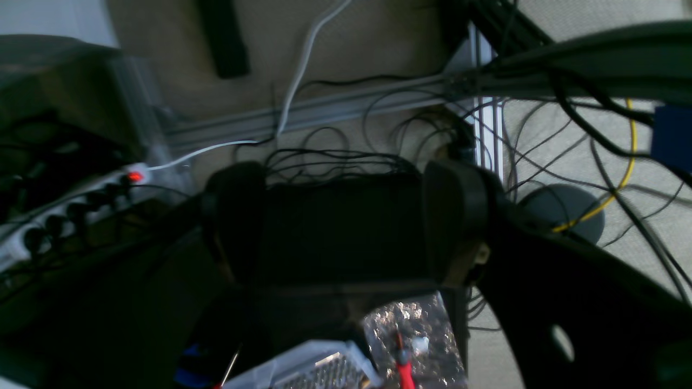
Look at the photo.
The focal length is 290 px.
> Depth reading at the point at (311,81) (cm)? A rough figure will do.
49 centimetres
> Looking at this photo, what's the depth of the point at (245,58) (cm)? A rough figure will do.
49 centimetres
> Looking at this photo, is the point at (204,31) or the point at (583,152) farther from where the picture was taken?
the point at (583,152)
> In this picture, how far from the camera is the point at (224,59) (cm)? A rough figure will do.
50 centimetres
> What distance separates the point at (307,31) from the camera (cm)? A rough figure will do.
48 centimetres
